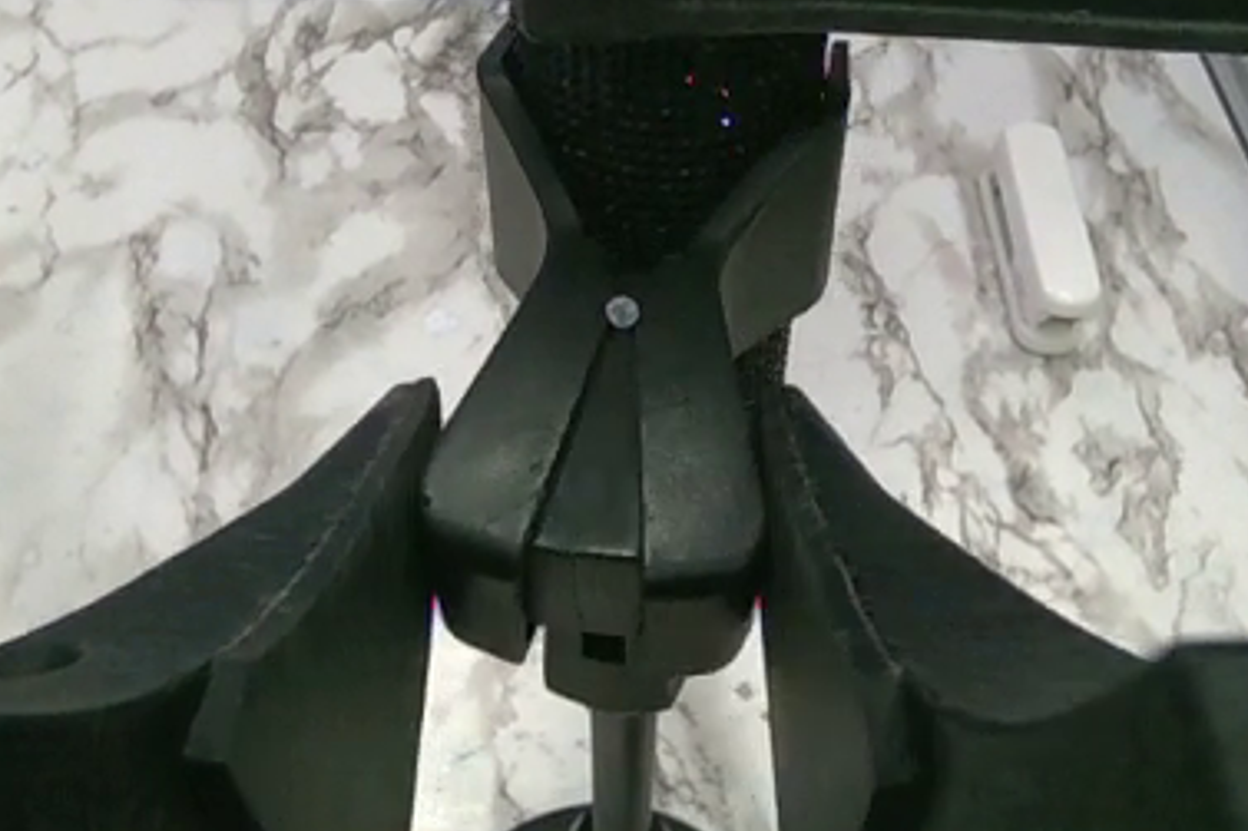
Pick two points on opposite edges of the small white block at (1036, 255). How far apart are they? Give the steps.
True span ≈ 10.2 cm
Opposite edges: (1002, 138), (1066, 354)
Span in pixels = sqrt((1066 - 1002)^2 + (354 - 138)^2) = 225 px
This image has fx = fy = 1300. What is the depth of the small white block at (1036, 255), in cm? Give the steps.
Distance = focal length * true span / span in pixels = 1300 * 10.2 / 225 = 58.9 cm
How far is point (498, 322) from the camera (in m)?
0.54
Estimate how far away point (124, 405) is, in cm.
49.6
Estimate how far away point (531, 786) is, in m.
0.41
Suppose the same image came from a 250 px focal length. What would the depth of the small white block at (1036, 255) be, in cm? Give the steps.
Distance = focal length * true span / span in pixels = 250 * 10.2 / 225 = 11.3 cm
